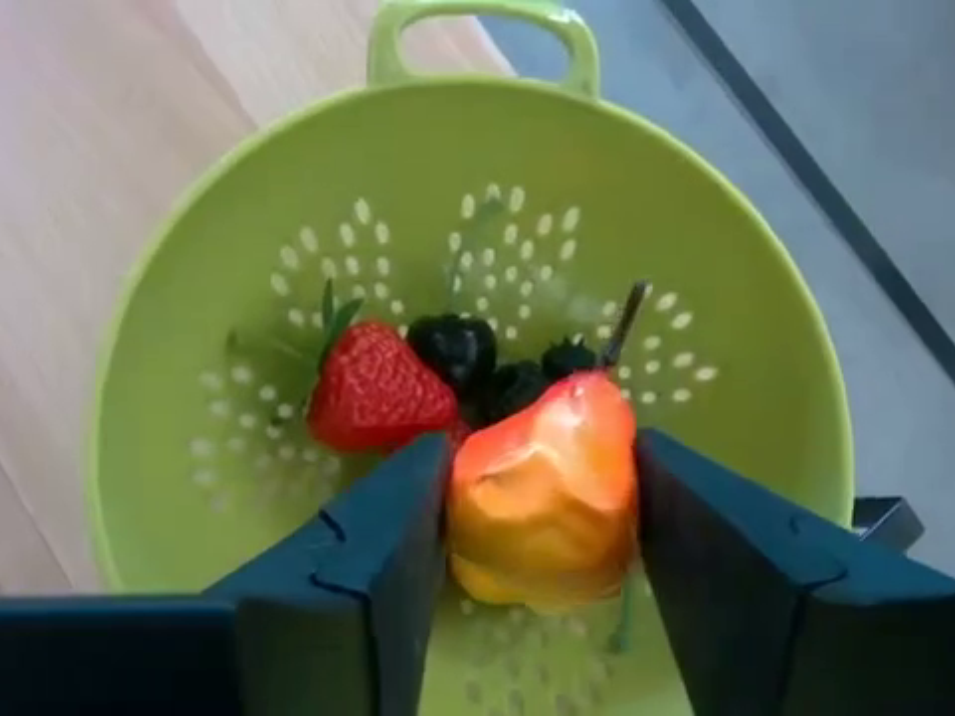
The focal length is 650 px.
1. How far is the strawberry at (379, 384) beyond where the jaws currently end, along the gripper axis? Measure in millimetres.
42 mm from the fingertips.
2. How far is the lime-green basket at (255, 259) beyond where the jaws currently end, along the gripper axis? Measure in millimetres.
39 mm from the fingertips.
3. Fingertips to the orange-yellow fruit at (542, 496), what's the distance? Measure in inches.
0.6 in in a straight line.
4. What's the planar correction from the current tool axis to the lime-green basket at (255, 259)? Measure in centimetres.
To center the lime-green basket at (255, 259) on the tool axis, the gripper moves 5.9 cm to the left and 2.7 cm up.
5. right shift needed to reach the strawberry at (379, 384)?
Nope.
